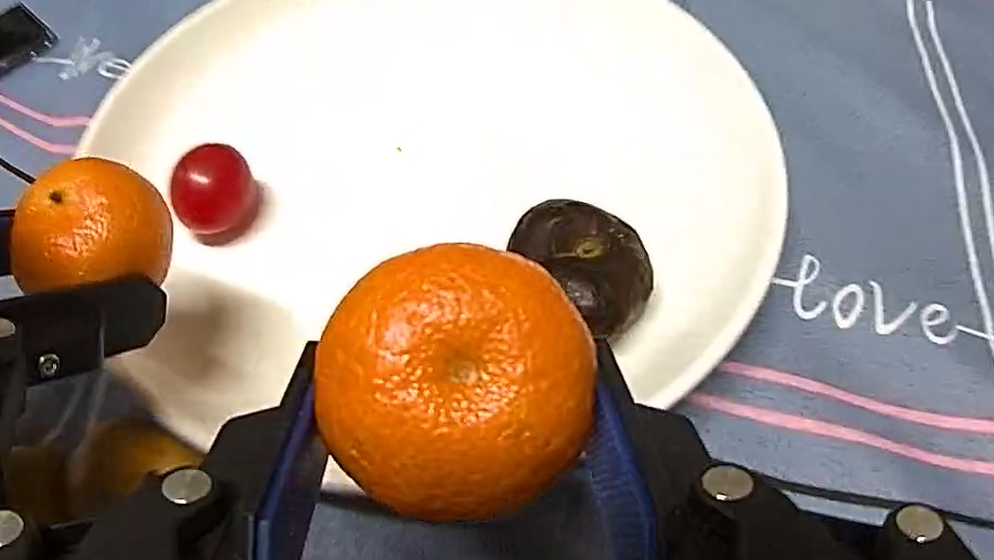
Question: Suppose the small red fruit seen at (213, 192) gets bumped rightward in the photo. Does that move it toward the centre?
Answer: Yes.

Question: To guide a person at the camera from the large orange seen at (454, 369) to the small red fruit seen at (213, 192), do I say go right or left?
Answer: Left.

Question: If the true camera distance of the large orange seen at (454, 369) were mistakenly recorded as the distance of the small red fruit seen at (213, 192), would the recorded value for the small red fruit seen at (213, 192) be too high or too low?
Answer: Too low.

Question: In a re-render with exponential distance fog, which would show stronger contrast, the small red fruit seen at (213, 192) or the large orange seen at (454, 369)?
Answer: The large orange.

